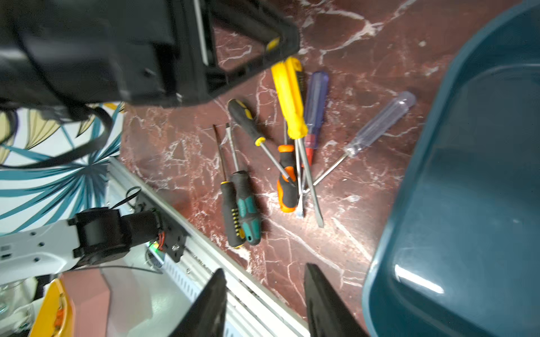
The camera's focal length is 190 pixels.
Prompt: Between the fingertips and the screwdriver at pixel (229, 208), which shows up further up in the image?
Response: In the image, the screwdriver at pixel (229, 208) appears further up.

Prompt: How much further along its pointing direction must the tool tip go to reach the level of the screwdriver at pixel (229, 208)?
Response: Approximately 167 mm.

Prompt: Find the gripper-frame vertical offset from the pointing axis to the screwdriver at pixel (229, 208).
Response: The gripper should go 95 mm down.

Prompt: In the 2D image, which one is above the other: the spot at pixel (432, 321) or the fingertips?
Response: In the 2D image, the fingertips are above the spot at pixel (432, 321).

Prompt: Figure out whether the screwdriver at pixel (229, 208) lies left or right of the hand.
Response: From what I can see, left.

